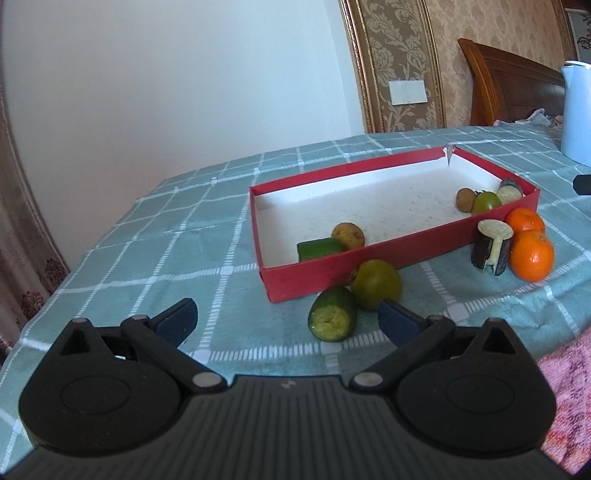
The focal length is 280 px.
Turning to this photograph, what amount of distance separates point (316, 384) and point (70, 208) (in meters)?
1.043

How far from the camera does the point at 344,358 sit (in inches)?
6.03

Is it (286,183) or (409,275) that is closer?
(409,275)

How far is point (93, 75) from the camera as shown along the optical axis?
23.93 inches

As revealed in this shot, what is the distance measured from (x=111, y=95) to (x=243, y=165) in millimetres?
536

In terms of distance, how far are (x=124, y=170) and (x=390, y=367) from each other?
0.934 meters

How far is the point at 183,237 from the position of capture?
1.126 feet

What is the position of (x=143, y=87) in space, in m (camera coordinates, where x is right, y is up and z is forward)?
(-0.452, 0.458, 0.685)

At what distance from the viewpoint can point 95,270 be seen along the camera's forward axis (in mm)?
319

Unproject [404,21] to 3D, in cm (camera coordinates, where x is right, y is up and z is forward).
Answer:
(42.5, 77.5, 71.5)

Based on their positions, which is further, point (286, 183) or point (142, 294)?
point (286, 183)

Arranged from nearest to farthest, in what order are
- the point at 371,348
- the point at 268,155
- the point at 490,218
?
the point at 371,348, the point at 490,218, the point at 268,155

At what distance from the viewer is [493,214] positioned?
0.196 metres

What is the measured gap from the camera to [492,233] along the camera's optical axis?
17.1cm

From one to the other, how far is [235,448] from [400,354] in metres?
0.053

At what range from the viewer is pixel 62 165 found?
68.1cm

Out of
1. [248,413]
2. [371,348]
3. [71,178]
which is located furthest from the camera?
[71,178]

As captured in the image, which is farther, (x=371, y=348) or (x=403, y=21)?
(x=403, y=21)

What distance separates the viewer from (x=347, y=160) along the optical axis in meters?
0.502

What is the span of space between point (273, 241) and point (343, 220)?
0.259ft

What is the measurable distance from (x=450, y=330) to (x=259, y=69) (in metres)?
0.895

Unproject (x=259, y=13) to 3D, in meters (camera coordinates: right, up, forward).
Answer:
(-0.093, 0.717, 0.678)

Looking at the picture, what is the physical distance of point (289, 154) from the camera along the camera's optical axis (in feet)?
2.018
